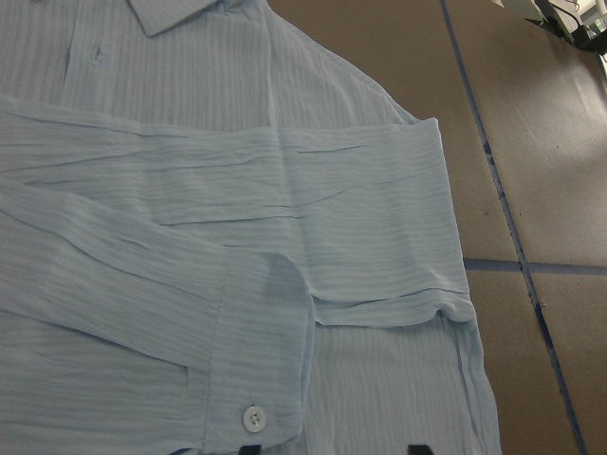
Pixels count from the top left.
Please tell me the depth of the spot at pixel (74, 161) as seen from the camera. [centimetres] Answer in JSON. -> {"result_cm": 23.2}
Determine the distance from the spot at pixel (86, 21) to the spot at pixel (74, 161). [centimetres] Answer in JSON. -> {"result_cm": 10.1}
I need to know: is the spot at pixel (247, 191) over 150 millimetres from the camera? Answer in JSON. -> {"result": true}
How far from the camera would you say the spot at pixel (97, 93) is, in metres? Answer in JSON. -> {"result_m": 0.255}
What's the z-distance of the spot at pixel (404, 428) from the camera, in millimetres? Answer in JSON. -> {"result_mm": 276}
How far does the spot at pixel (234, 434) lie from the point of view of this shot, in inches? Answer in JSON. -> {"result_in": 8.7}
